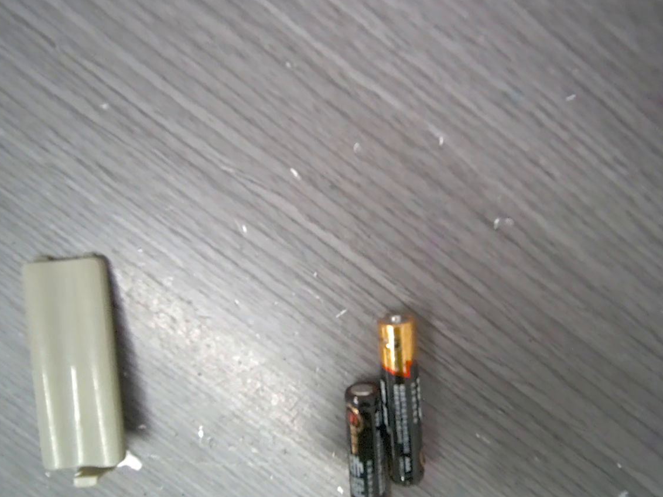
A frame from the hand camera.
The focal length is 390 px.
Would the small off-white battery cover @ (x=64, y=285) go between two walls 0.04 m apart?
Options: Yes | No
Yes
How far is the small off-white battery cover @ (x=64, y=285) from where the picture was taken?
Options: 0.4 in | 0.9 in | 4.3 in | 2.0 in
4.3 in
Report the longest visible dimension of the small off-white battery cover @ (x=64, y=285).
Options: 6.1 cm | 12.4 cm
6.1 cm
